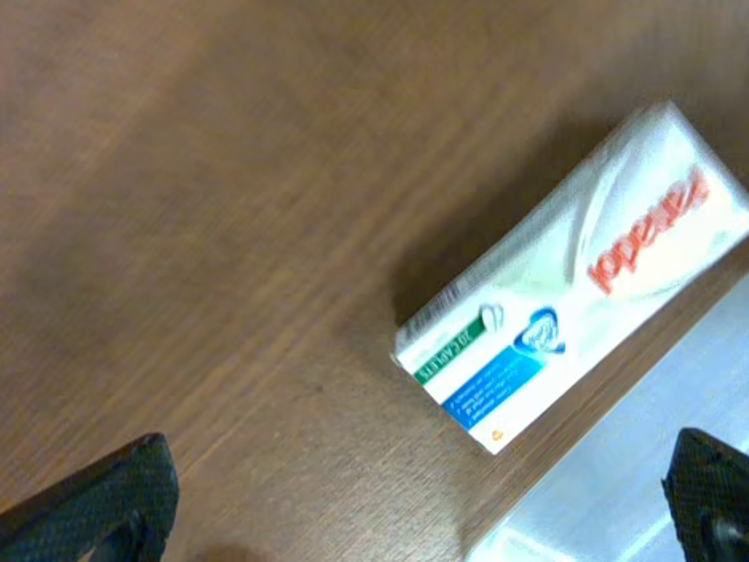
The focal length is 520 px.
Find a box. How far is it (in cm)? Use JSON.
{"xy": [650, 211], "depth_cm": 16.6}
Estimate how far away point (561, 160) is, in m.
0.191
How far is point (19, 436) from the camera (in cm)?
21.4
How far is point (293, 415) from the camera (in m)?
0.211
